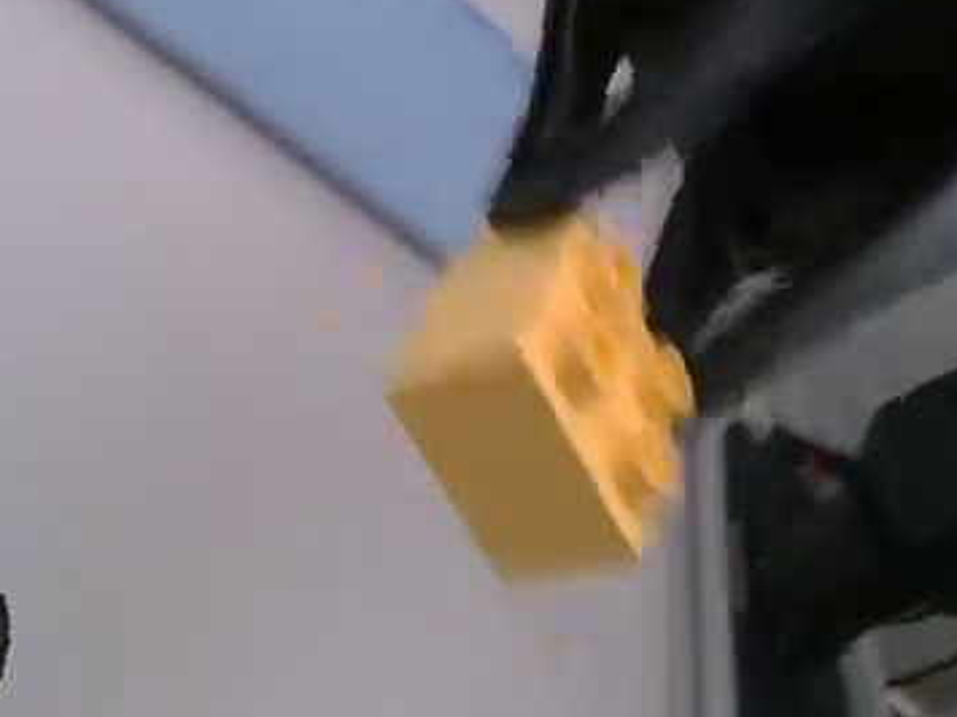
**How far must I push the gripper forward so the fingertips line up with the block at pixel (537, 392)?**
about 2.1 centimetres

